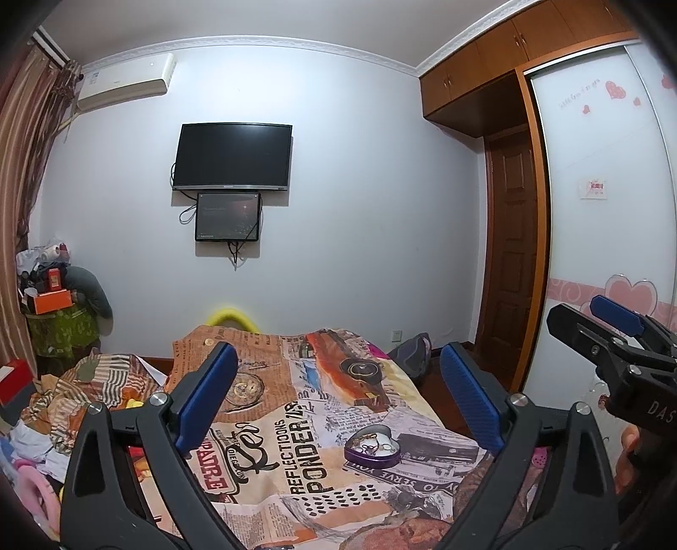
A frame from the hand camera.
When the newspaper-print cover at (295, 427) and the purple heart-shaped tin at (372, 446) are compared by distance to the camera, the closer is the purple heart-shaped tin.
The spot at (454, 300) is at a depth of 2.12 m.
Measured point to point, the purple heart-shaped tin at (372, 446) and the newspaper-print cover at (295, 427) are 0.16 m apart.
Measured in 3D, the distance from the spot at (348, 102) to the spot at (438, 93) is 0.72 m.
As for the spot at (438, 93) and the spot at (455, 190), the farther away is the spot at (455, 190).
